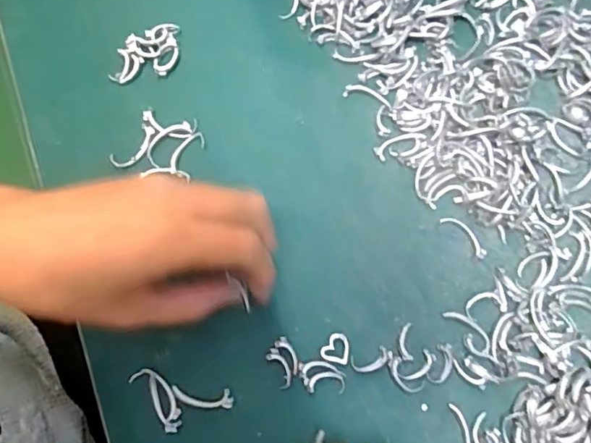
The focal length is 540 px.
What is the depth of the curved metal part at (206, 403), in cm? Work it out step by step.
Edges: (173, 395), (234, 400)
Actual size: about 3.2 cm
Apparent size = sqrt((234 - 173)^2 + (400 - 395)^2) = 61 px
Distance from the camera = focal length * actual size / apparent size = 540 * 3.2 / 61 = 28.3 cm
